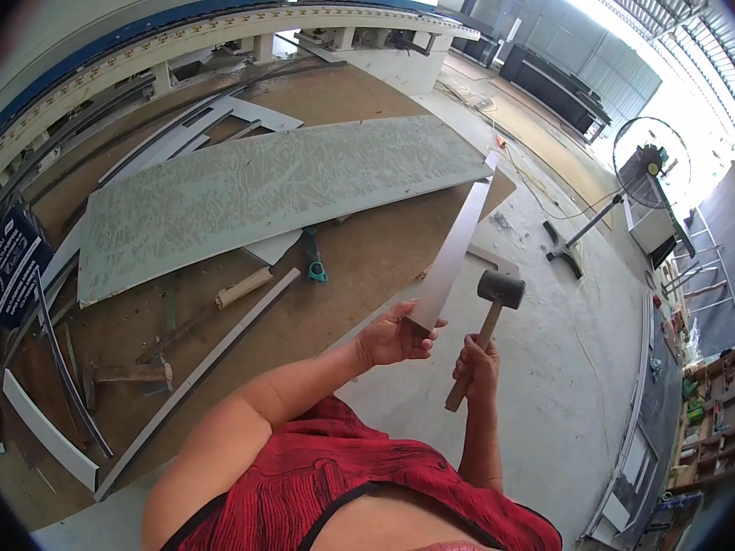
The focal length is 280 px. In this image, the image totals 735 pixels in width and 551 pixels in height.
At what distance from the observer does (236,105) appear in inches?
30.39

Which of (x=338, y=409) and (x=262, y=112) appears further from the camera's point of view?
(x=262, y=112)

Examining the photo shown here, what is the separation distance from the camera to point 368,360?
1.344 ft

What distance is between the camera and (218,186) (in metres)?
0.57

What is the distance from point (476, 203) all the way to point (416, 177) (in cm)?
17.7

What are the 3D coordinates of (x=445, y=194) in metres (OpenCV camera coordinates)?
(0.227, -0.233, 0.772)

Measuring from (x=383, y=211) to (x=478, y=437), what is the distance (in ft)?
1.78

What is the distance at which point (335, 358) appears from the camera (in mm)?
385

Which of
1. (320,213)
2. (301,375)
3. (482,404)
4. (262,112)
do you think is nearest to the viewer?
(301,375)

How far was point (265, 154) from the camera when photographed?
0.66 meters

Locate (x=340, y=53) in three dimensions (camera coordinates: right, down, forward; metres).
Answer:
(-0.163, -1.332, 1.303)

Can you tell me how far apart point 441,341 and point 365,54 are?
174.2cm

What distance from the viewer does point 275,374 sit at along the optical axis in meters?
0.34

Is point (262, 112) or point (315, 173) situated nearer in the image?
point (315, 173)

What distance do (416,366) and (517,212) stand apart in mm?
1425

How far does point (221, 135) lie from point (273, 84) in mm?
416

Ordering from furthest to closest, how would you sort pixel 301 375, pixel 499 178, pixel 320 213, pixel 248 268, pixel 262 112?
pixel 499 178 > pixel 262 112 > pixel 320 213 > pixel 248 268 > pixel 301 375

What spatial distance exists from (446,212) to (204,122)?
0.82 m

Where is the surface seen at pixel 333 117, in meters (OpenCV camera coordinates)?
(-0.120, -0.555, 0.877)

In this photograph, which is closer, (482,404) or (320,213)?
(482,404)

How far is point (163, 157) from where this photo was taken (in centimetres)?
59.6

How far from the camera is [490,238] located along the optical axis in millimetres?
1597

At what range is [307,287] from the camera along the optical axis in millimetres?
561
